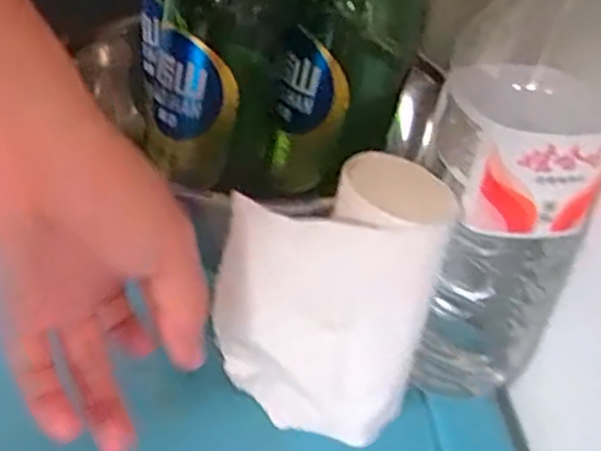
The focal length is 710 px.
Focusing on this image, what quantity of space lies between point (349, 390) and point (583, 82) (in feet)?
0.544

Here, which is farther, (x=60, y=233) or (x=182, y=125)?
(x=182, y=125)

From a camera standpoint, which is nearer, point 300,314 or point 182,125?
point 300,314

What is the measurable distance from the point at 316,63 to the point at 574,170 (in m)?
0.141

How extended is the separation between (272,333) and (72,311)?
0.082 m

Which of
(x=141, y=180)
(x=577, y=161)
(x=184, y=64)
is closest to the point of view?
(x=141, y=180)

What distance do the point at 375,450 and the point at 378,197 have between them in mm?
127

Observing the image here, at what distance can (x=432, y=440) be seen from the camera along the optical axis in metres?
0.340

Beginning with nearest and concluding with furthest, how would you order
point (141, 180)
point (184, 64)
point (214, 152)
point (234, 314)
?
1. point (141, 180)
2. point (234, 314)
3. point (184, 64)
4. point (214, 152)

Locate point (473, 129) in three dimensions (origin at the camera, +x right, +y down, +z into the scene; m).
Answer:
(0.066, -0.037, 0.272)

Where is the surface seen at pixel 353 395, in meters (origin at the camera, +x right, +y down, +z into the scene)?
(0.022, 0.073, 0.316)

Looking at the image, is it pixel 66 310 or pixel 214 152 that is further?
pixel 214 152

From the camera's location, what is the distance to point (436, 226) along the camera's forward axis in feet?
0.899

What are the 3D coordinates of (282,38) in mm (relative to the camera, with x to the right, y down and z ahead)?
(-10, -96, 357)

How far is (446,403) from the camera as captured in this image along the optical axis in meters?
0.361

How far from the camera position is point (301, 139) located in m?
0.390

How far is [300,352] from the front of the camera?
0.303 metres

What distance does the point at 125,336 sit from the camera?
12.93 inches

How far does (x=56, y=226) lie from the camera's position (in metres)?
0.239

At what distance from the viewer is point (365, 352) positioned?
0.304 meters

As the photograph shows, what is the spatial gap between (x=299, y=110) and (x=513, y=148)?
0.453ft

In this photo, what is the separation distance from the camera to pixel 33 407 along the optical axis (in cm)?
26.7

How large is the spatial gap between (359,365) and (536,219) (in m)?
0.095
